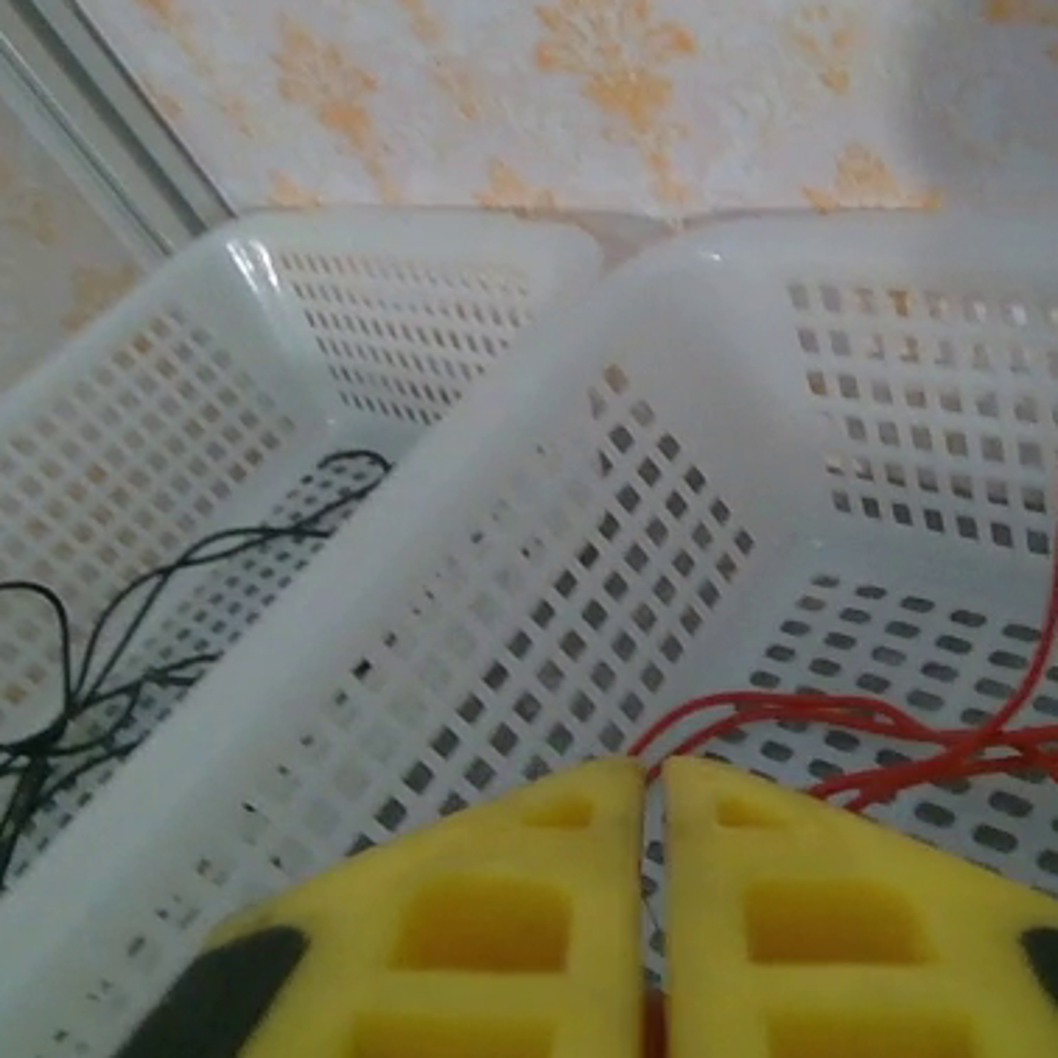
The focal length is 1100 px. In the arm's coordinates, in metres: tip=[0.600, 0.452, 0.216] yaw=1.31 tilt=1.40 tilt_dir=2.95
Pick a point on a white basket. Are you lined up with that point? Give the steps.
White basket: pixel (765, 466)
Spot straight below the gripper: below the picture
Error right in the picture ≈ -0.023 m
Error up in the picture ≈ 0.212 m
Picture right, in the arm's axes = (cos(yaw), sin(yaw)) = (cos(1.31), sin(1.31)) = (0.258, 0.966)
Picture up, in the arm's axes = (-sin(yaw), cos(yaw)) = (-0.966, 0.258)
Move = error right * picture right + error up * picture up = -0.023 * (0.258, 0.966) + 0.212 * (-0.966, 0.258) = (-0.211, 0.032) m
Goal = tip + move = (0.600, 0.452) + (-0.211, 0.032) = (0.389, 0.484) m
Length of the move = sqrt((-0.211)^2 + 0.032^2) = 0.213 m
Lined up (within 0.02 m)? 0.213 >= 0.02, so no
